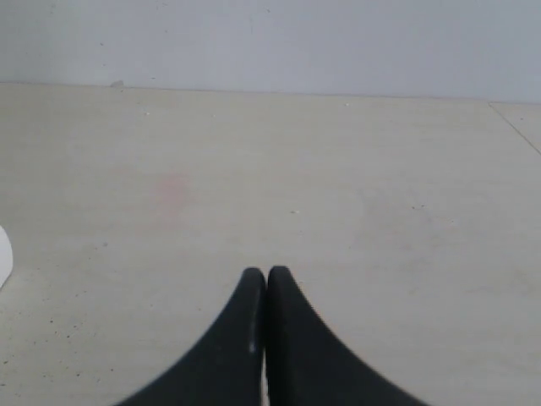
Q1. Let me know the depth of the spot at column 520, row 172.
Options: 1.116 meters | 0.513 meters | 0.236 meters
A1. 0.513 meters

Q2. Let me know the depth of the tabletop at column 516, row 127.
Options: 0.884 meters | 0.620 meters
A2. 0.620 meters

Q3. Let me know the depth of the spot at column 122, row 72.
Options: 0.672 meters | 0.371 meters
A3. 0.672 meters

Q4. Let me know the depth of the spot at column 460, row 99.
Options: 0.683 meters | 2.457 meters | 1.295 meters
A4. 0.683 meters

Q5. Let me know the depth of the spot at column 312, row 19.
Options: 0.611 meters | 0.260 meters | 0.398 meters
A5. 0.611 meters

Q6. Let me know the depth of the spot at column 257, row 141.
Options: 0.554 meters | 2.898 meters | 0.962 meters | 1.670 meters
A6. 0.554 meters

